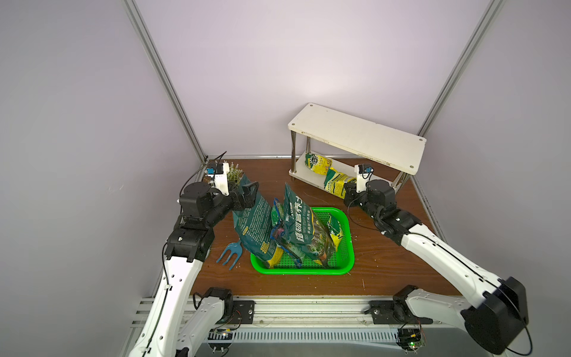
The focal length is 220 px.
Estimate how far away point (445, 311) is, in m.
0.513
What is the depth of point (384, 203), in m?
0.562
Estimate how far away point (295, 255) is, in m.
0.788
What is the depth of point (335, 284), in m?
0.808
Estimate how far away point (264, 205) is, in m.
0.809
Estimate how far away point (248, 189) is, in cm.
59.2
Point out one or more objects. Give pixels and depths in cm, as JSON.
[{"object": "small green yellow fertilizer packet", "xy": [335, 227], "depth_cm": 84.9}, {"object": "green yellow large fertilizer bag", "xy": [303, 226], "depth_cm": 72.6}, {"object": "colourful flower fertilizer bag", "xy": [277, 216], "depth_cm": 78.2}, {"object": "dark green soil bag", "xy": [254, 224], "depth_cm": 72.6}, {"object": "green plastic basket", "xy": [285, 264], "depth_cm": 85.4}, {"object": "teal garden fork yellow handle", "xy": [232, 247], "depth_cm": 89.0}]
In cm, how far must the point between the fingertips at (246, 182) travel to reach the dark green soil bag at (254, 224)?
14.8
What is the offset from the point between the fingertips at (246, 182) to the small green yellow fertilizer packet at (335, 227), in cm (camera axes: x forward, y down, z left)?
16.0, 18.1, -31.7
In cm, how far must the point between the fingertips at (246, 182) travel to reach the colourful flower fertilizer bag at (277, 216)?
18.3
